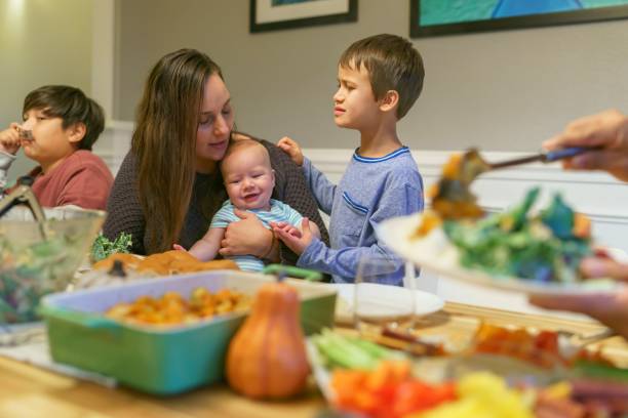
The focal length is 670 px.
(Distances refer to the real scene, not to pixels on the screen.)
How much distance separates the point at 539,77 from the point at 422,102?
1.47 feet

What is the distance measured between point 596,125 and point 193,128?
1.14m

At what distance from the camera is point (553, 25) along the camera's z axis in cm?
226

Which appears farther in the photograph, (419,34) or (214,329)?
(419,34)

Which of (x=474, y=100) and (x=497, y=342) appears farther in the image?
(x=474, y=100)

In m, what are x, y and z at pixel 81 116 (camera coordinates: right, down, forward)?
(-0.95, -0.38, 2.73)

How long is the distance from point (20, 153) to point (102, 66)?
120 centimetres

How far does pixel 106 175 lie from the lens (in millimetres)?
2590

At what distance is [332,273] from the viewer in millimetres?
1740

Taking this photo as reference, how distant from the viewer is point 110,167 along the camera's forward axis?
136 inches

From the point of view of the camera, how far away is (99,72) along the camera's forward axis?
3.47 m

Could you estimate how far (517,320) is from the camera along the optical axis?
1.16 m

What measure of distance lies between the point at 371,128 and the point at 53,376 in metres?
1.41

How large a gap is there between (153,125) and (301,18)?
1195 mm

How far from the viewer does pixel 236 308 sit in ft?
2.87

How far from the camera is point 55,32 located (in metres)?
4.38

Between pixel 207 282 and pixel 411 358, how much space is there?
1.25 ft

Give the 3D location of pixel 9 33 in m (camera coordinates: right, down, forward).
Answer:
(-2.05, -1.18, 4.48)

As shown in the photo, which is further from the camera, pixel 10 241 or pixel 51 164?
pixel 51 164

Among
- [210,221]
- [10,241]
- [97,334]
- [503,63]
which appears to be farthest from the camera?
[503,63]

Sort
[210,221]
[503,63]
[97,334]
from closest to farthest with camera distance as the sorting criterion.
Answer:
[97,334]
[210,221]
[503,63]

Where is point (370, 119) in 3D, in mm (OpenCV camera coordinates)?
(173, -273, 2025)

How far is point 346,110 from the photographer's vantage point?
2037 millimetres
